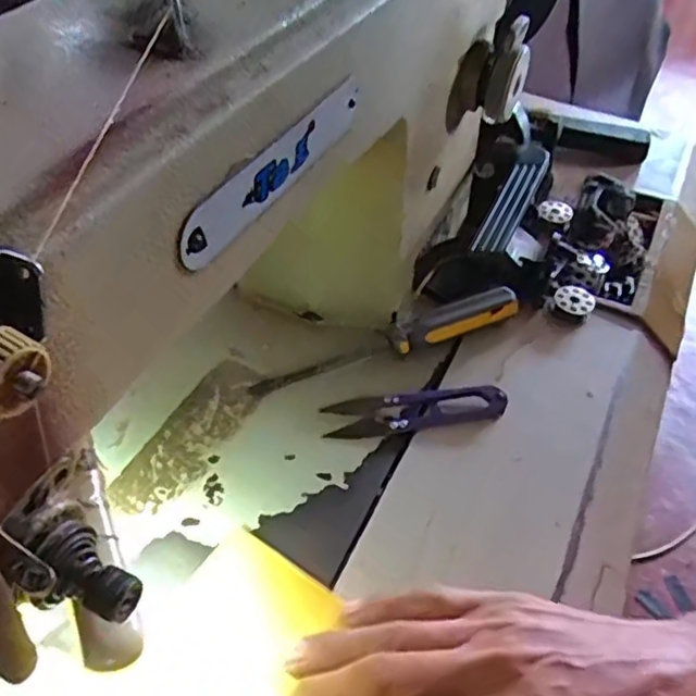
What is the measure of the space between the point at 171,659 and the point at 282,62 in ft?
0.788

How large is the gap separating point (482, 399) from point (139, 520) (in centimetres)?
19.1

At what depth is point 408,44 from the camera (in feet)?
1.058

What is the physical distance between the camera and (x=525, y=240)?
1.568 feet

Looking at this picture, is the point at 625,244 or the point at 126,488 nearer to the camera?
the point at 126,488

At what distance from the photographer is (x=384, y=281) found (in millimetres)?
414

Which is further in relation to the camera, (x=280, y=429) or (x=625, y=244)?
(x=625, y=244)

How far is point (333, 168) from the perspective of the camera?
360 mm

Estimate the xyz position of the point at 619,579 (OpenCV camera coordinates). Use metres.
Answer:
(0.136, 0.116, 0.344)

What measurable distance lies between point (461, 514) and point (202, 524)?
0.415 ft

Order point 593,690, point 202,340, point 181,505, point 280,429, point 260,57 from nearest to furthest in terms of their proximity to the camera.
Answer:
point 260,57 → point 593,690 → point 181,505 → point 280,429 → point 202,340

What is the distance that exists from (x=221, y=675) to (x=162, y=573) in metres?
0.051

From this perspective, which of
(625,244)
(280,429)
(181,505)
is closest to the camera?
(181,505)

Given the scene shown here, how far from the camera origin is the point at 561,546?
333 millimetres

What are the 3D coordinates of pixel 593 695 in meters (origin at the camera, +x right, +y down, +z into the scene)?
(0.084, 0.119, 0.236)

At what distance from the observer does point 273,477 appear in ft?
1.157

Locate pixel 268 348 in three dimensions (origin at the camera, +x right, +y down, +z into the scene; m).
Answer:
(-0.047, 0.000, 0.406)

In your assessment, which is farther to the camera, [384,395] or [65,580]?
[384,395]

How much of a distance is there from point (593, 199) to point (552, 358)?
15.0 cm

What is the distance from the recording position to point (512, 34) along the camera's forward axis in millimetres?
364

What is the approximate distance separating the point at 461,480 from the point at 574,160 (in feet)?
1.105

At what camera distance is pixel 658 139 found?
57.7 centimetres

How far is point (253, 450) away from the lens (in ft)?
1.186
